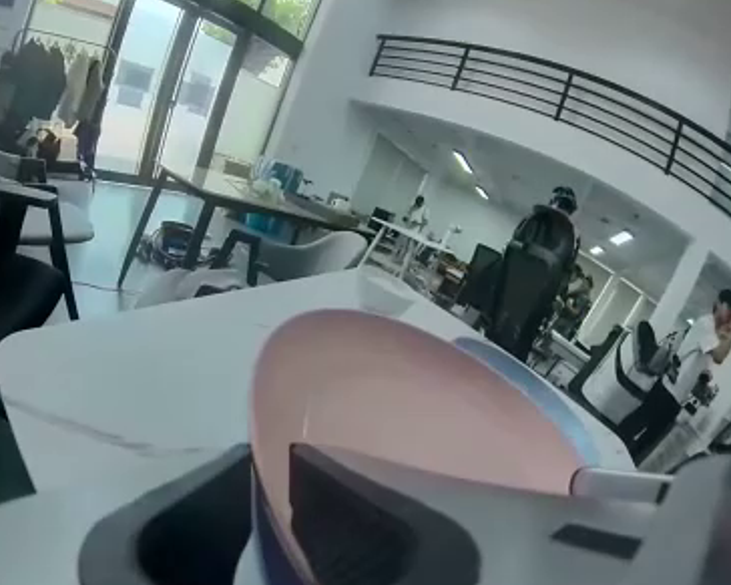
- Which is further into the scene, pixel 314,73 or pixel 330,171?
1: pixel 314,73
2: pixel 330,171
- 2
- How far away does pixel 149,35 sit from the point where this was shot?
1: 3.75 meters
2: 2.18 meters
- 2
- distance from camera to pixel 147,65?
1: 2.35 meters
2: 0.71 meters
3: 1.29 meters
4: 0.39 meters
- 1
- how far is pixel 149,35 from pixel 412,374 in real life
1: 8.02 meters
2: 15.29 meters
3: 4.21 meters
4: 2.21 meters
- 3
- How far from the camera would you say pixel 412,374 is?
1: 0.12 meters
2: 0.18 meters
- 2
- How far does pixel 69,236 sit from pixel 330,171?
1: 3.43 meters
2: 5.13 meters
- 2
